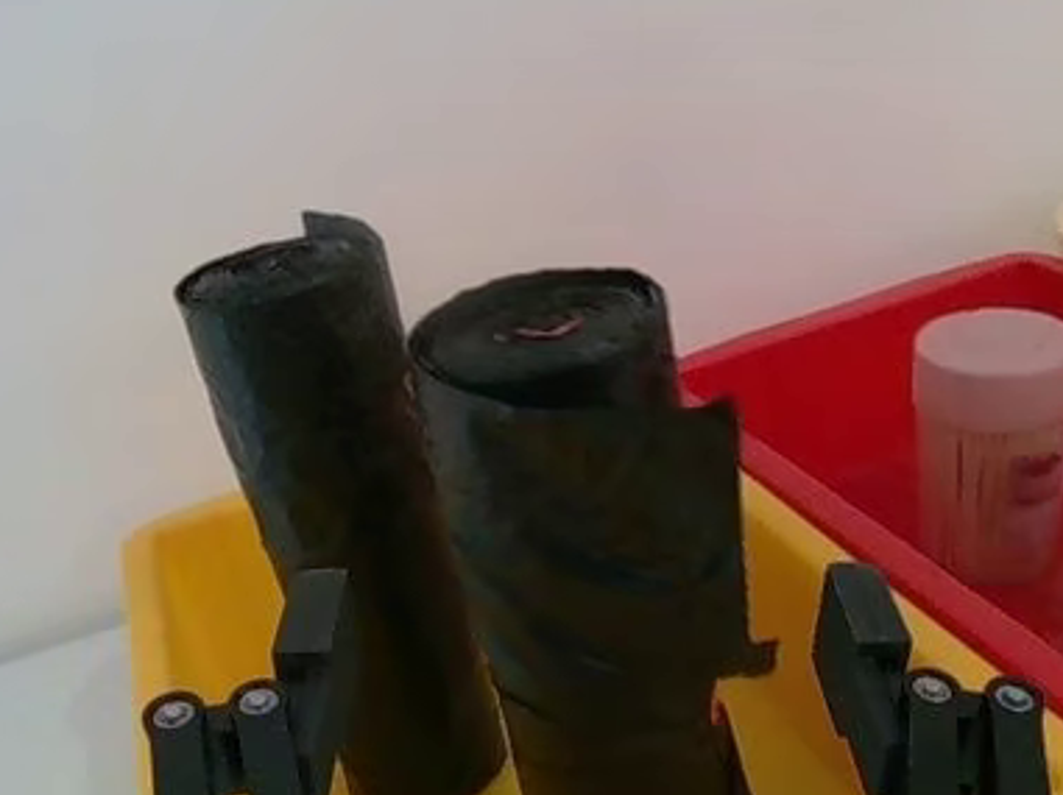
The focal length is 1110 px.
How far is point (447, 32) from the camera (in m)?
0.403
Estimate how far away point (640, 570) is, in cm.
18.1
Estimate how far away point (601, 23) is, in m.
0.421
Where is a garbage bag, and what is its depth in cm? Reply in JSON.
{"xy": [592, 559], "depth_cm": 18.0}
